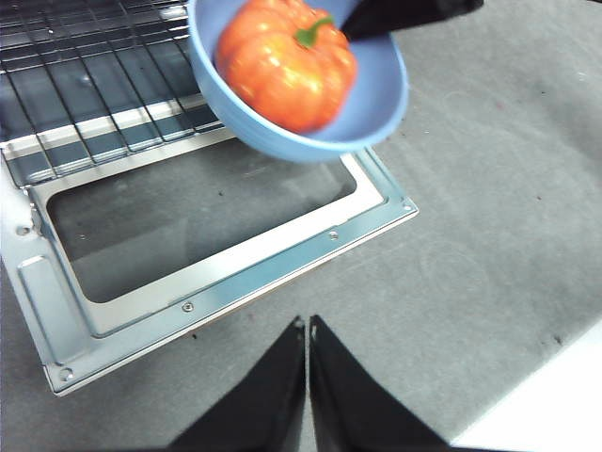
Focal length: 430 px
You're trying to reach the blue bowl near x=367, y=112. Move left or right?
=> Right.
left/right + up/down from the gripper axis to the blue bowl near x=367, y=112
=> Right 39 millimetres, up 42 millimetres.
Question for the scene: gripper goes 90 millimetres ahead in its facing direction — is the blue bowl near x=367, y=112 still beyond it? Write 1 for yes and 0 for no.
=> 1
